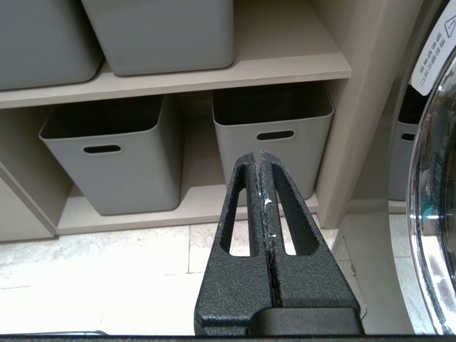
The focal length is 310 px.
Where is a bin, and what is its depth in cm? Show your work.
Location: (162, 36)
Endpoints: (98, 37), (232, 37)
Apparent span = 232 - 98 = 134 px
Physical span ≈ 22.3 cm
Depth = focal length × physical span / apparent span = 310 × 22.3 / 134 = 51.6 cm
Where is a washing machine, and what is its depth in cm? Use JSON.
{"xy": [437, 258], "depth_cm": 37.0}
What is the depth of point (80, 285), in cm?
76.4
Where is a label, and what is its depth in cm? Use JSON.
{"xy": [451, 25], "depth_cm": 29.6}
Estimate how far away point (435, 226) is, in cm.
37.1
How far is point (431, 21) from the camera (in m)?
0.331
